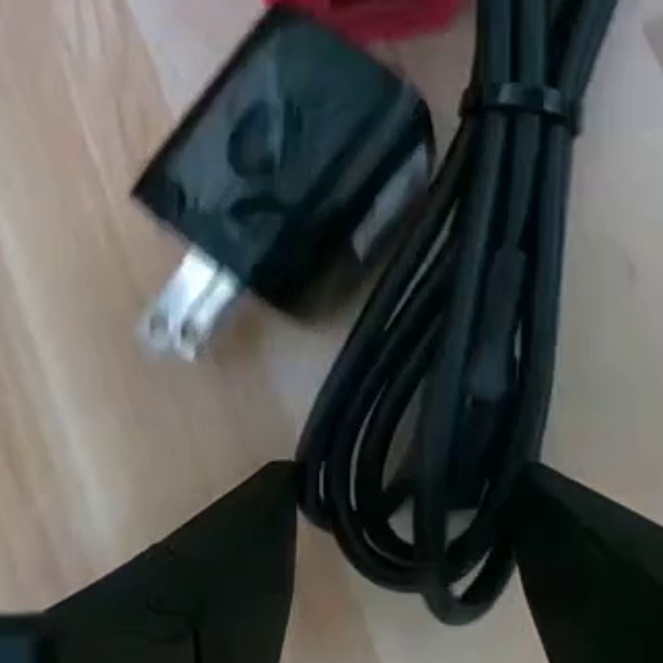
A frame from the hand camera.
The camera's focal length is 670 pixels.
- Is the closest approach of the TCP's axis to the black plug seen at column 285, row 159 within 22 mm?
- nope
